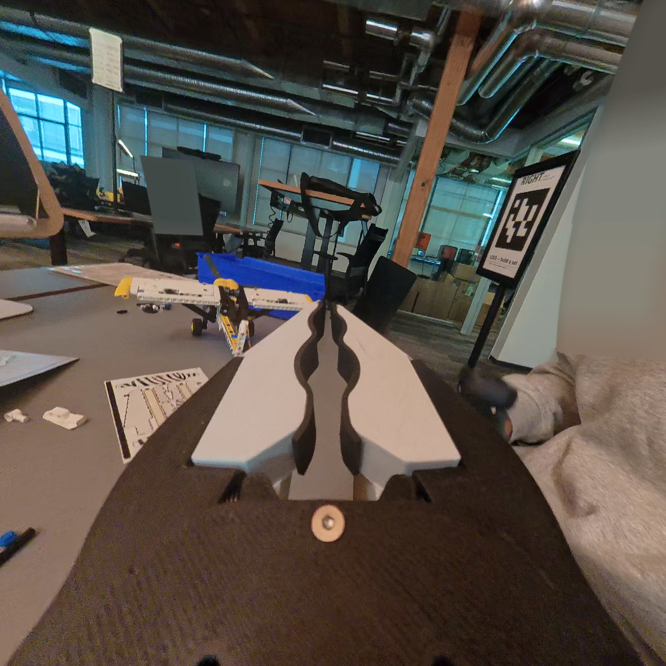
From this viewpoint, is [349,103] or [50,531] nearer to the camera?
[50,531]

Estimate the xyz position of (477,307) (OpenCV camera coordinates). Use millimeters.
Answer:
(2050, -356, 3956)

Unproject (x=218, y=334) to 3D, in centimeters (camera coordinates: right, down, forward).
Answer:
(-21.1, 0.2, 51.4)

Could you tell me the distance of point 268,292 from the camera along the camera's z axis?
488 mm

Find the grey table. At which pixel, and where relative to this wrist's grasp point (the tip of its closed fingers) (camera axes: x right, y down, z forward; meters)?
[90,346], offset (-0.338, 0.033, 0.236)

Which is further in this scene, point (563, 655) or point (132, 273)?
point (132, 273)

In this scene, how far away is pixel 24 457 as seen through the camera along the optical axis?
219 millimetres

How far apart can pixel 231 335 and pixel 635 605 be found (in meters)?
0.433

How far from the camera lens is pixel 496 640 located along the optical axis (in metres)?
0.038

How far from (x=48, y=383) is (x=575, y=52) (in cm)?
334.2

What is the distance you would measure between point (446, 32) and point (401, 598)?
13.754ft

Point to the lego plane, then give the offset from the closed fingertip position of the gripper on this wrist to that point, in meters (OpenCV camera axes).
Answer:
(216, 299), offset (-0.177, -0.037, 0.271)

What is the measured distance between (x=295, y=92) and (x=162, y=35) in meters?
1.966

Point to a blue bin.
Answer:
(259, 277)

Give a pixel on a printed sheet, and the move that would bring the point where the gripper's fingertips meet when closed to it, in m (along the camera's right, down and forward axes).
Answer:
[151,403], offset (-0.197, 0.091, 0.150)

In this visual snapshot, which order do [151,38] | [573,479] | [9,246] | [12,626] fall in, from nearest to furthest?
[12,626]
[573,479]
[9,246]
[151,38]

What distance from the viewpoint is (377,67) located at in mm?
3691

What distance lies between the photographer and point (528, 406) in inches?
15.47

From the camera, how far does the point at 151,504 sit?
0.184 ft

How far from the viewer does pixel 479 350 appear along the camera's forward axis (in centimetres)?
85.4

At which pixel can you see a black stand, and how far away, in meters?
(522, 223), 0.744 meters

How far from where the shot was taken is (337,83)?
3.981 meters
